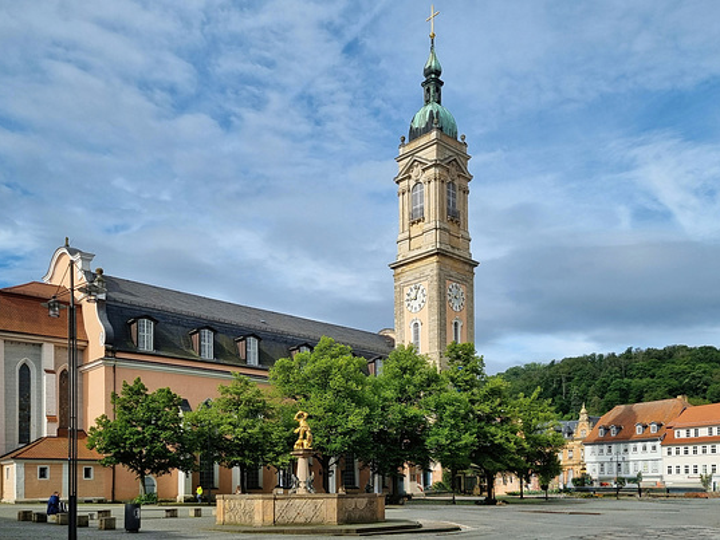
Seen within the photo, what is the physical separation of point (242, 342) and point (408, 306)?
16.8m

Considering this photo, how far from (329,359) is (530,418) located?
16.4m

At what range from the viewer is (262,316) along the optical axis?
72.3 meters

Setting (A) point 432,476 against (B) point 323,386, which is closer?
(B) point 323,386

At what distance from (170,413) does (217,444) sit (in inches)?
137

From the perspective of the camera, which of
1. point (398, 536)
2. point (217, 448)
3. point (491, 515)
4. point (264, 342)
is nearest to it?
point (398, 536)

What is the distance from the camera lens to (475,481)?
79346mm

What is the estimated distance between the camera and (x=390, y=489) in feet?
225

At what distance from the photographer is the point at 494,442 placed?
5453cm

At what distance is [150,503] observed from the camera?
49553mm

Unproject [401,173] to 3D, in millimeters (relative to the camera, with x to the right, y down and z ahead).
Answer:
(3811, -8852, 76372)

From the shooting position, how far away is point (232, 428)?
47.7 metres

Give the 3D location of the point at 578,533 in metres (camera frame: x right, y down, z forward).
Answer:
(7.04, 8.51, 26.93)

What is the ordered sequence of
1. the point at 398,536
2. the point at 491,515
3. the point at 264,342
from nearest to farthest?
the point at 398,536 → the point at 491,515 → the point at 264,342

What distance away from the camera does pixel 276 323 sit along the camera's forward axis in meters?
72.3

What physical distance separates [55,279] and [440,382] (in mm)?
29382

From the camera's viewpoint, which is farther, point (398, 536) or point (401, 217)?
point (401, 217)

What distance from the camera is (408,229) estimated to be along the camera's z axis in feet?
248

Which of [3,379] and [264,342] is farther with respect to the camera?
[264,342]

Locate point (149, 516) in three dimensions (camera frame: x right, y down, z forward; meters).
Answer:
(-9.46, 11.09, 37.28)

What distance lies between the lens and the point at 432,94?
258 feet

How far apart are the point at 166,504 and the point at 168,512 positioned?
519 inches

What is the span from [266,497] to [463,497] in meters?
42.1
